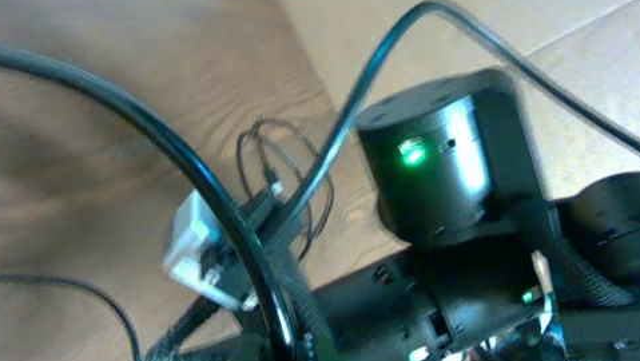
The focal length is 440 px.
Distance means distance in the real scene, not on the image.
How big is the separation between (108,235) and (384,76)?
0.621 metres

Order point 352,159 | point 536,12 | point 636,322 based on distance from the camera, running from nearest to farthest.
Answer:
point 636,322
point 536,12
point 352,159

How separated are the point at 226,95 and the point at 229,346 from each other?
0.416 meters

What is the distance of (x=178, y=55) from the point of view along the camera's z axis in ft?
1.793

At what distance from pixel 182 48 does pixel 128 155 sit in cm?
20.2

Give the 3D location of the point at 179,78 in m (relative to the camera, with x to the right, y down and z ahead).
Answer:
(-0.174, -0.126, 0.532)

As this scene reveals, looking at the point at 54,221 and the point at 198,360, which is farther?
the point at 54,221

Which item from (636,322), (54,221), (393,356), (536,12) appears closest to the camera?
(636,322)

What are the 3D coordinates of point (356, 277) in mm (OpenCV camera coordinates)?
(17, 47, 211)

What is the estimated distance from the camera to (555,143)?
0.769 metres

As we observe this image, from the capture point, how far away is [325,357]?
3.06 inches

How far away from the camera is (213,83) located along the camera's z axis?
587 mm

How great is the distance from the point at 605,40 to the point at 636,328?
69.1cm

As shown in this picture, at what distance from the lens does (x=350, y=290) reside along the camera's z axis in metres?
0.205

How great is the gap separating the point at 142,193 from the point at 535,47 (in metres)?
0.662

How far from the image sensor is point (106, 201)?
378mm

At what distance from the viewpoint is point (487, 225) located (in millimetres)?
188

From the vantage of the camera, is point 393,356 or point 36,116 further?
point 36,116

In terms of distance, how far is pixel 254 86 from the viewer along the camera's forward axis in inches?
26.40

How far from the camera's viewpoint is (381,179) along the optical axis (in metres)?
0.185

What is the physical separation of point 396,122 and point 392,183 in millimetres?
26

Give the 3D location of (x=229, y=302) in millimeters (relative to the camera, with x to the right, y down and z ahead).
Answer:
(-38, 50, 175)

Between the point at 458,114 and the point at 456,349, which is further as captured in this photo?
the point at 456,349
